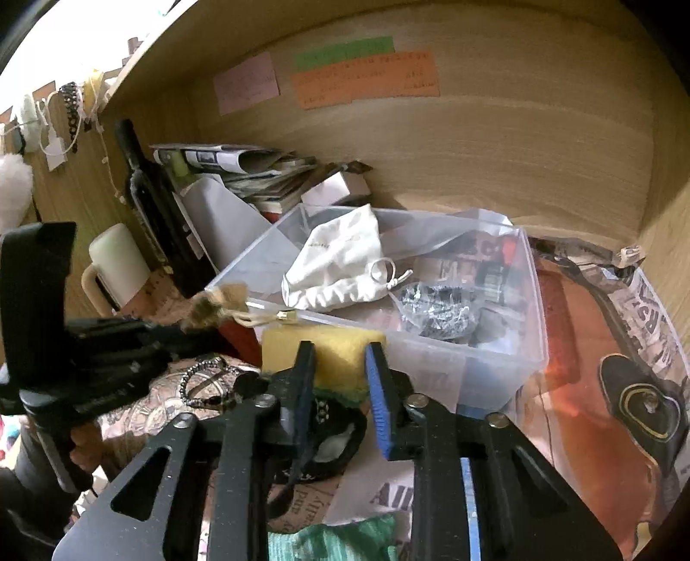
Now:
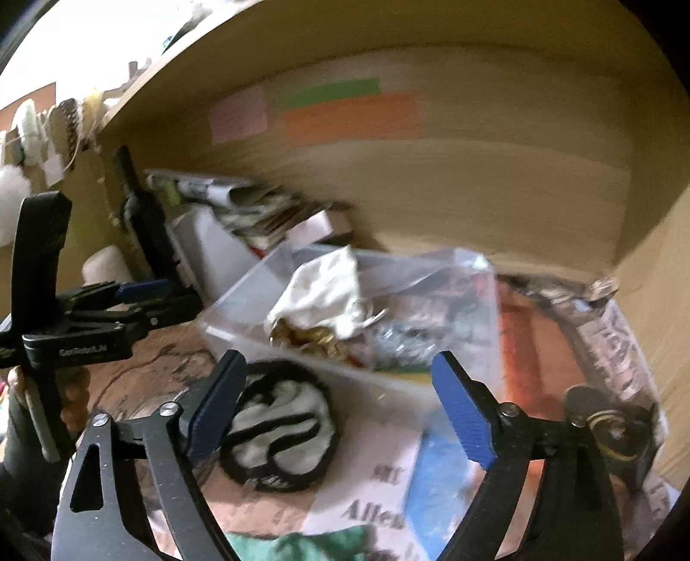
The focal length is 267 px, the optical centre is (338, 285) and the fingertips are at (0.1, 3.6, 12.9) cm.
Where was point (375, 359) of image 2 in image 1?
[404, 322]
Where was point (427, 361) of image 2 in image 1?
[460, 324]
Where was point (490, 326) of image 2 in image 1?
[522, 290]
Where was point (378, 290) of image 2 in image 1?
[400, 253]
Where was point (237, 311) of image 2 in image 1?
[251, 279]
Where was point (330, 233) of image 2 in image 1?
[348, 195]
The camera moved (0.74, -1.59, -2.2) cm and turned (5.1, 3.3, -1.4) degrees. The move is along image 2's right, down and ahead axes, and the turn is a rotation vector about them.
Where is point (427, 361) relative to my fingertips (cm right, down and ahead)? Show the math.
Same point in image 1: (460, 324)
Lens distortion: too large to triangulate
Estimated depth: about 22.8 cm
Right of the camera: about 8.1 cm
Down from the camera: about 6.9 cm
Offset = (right, down, depth) - fingertips = (8.1, 6.9, 22.8) - (0.1, 3.6, 12.9) = (8.0, 3.3, 9.9) cm
Is that point where the fingertips would close? no
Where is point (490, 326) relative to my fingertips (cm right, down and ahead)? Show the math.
Same point in image 1: (522, 290)
Lens distortion: too large to triangulate
Estimated depth: about 19.1 cm
Right of the camera: about 12.5 cm
Down from the camera: about 3.3 cm
Offset = (right, down, depth) - fingertips = (12.5, 3.3, 19.1) - (0.1, 3.6, 12.9) = (12.4, -0.3, 6.2) cm
Is that point where the fingertips would close? no
